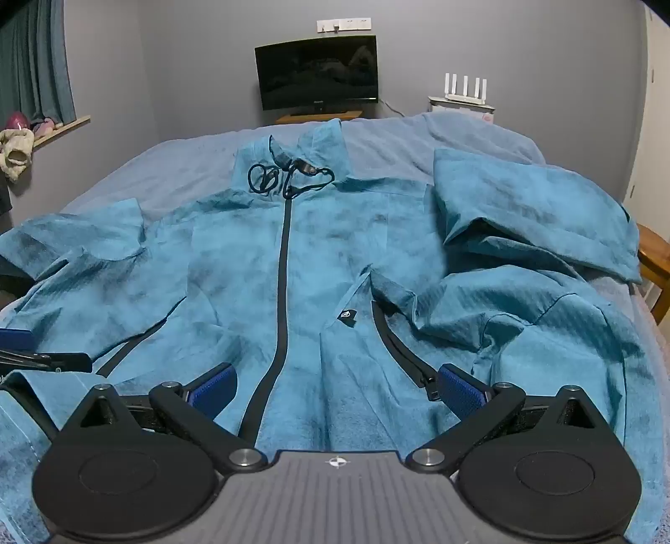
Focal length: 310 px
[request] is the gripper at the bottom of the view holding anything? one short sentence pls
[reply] No, its jaws are open and nothing is clamped between the blue pads.
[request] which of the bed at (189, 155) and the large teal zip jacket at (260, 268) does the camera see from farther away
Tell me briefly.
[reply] the bed
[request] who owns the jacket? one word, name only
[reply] Unknown
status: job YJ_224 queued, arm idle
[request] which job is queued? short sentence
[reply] The queued job is YJ_224.
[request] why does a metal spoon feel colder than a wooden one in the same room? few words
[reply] Metal conducts heat away faster.
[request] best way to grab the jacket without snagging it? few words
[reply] Pinch flat fabric, avoid zips and cords.
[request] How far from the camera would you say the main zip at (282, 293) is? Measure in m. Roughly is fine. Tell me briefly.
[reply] The depth is 0.4 meters.
